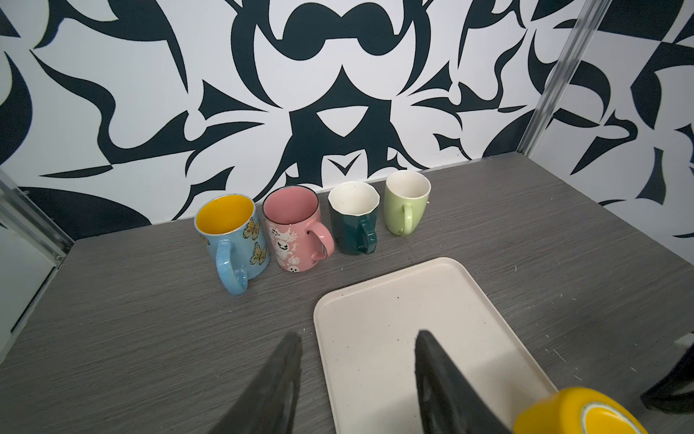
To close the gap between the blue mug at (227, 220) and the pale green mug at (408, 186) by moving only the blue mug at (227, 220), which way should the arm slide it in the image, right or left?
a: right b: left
a
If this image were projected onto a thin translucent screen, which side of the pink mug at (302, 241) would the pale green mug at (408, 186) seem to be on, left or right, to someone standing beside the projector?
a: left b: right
b
